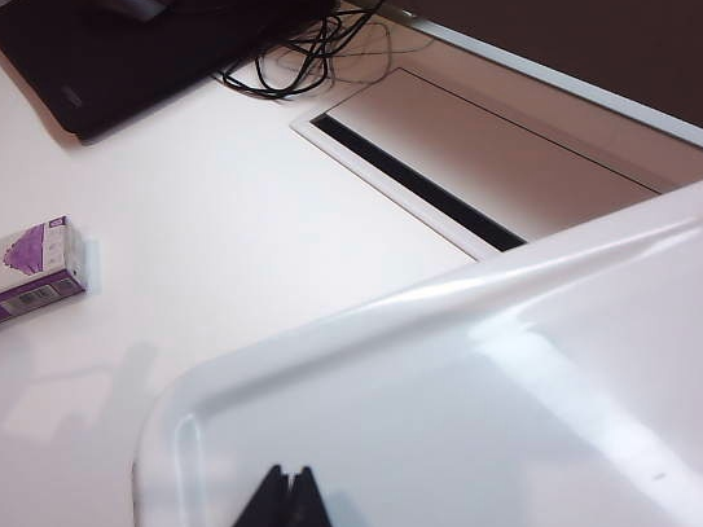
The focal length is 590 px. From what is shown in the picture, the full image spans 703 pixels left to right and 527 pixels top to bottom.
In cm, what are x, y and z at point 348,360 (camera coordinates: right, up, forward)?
(-0.1, -3.4, 20.3)

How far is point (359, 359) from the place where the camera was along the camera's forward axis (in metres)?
0.20

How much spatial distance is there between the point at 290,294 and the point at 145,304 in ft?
0.30

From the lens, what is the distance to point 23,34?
59.6cm

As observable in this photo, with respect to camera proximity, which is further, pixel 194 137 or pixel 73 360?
pixel 194 137

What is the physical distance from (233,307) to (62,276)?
0.11 m

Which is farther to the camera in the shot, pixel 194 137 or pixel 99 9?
pixel 99 9

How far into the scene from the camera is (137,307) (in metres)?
0.36

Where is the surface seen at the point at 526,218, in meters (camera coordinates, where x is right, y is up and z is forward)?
(0.105, 0.027, 0.354)

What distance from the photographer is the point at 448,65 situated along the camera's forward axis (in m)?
0.47

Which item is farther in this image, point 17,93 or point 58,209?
point 17,93

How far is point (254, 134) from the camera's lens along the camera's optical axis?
45.4 centimetres

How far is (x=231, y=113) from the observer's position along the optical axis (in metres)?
0.48

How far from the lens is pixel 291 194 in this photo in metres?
0.40

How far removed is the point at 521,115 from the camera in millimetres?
415

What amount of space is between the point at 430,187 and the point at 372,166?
0.153 feet

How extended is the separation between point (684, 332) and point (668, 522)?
0.07 meters
